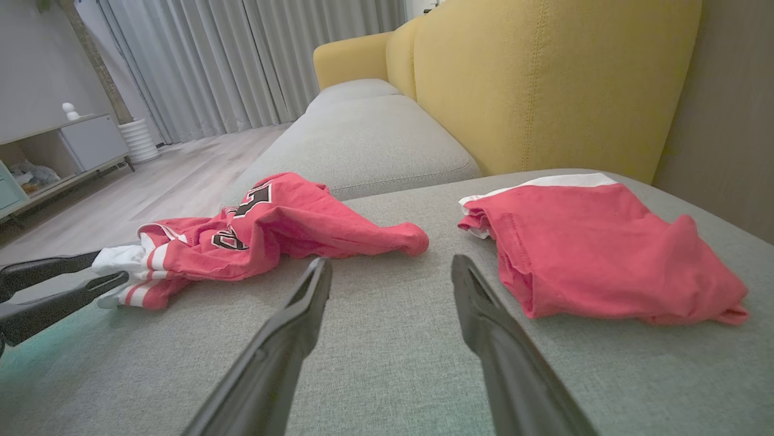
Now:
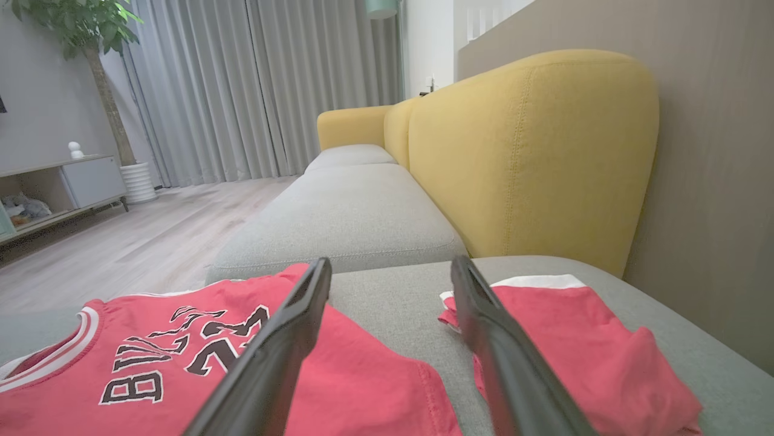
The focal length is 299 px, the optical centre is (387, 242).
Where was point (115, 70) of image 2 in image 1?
[94, 19]
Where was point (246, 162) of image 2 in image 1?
[244, 111]
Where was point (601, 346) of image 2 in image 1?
[638, 236]
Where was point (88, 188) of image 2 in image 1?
[91, 149]
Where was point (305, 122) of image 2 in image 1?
[301, 63]
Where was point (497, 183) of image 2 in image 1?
[516, 94]
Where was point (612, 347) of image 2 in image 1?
[649, 237]
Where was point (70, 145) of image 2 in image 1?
[64, 106]
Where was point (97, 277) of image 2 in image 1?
[115, 235]
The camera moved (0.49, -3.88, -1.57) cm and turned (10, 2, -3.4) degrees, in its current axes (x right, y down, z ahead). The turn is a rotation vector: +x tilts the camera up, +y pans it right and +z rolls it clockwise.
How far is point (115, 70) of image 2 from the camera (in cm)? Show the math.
Match in image 1: (94, 19)
Lens distortion: too large to triangulate
Estimated depth ≈ 281.9 cm
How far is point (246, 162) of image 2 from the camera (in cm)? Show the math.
Match in image 1: (244, 111)
Lens distortion: small
Without the rotation = (244, 111) rotated by (-10, -2, 3.4) degrees = (246, 160)
Disparity in y = 160 − 162 = -2 px, too small to triangulate
Estimated depth ≈ 347.3 cm
